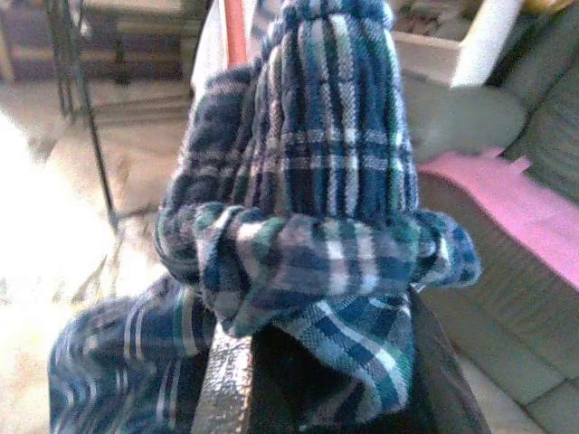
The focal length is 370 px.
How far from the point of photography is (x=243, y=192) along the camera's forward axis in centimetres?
7.6

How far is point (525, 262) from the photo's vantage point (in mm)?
747

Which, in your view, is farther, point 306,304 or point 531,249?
point 531,249

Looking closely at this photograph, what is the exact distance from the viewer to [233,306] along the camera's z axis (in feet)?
0.207

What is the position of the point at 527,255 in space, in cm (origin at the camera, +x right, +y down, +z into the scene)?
(47.1, 8.0, 73.7)

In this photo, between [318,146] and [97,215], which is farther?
[97,215]

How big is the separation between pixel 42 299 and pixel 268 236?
3.559 feet

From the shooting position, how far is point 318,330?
2.29 inches

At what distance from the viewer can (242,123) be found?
0.085 m

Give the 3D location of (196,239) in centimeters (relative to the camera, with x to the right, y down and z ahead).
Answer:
(-1.8, 0.4, 6.9)

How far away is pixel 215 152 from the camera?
0.275 ft

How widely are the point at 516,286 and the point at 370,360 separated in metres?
0.864

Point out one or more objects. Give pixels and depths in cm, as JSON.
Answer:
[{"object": "plaid cloth", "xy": [317, 227], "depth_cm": 6.1}]

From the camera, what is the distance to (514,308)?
79.8cm

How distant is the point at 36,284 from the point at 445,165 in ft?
3.554

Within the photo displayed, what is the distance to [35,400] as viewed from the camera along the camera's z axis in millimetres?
750

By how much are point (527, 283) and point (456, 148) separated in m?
0.403
